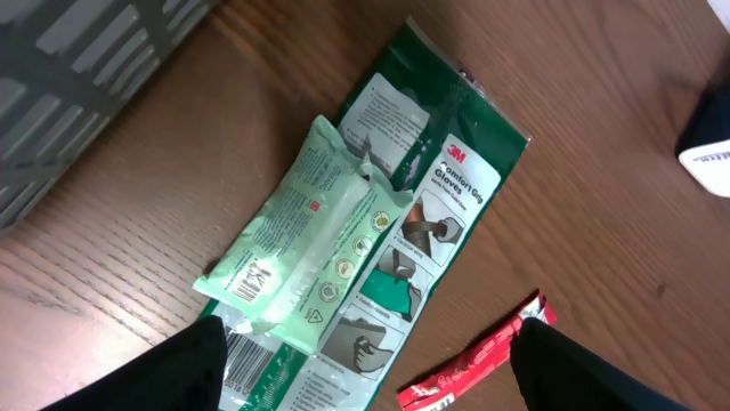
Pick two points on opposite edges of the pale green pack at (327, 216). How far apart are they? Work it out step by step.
Actual size ≈ 12.0 cm
Edge pixels: (252, 319), (369, 161)
Size in pixels = √((369 - 252)² + (319 - 161)²) = 197 px
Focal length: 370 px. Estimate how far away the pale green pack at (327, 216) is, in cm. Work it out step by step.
Distance = focal length × actual size / size in pixels = 370 × 12.0 / 197 = 22.5 cm
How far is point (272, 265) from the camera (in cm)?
21.6
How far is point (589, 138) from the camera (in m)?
0.33
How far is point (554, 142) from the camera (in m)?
0.32
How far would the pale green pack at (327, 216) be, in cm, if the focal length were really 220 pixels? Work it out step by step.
Distance = focal length × actual size / size in pixels = 220 × 12.0 / 197 = 13.4 cm
